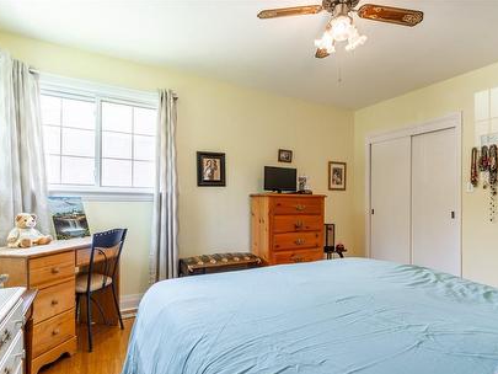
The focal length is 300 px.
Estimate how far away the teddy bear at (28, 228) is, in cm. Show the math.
Opposite edges: (6, 237), (52, 237)
True size ≈ 32.3 cm
Size in pixels = 52 − 6 = 46 px
Distance = focal length × true size / size in pixels = 300 × 32.3 / 46 = 210.7 cm
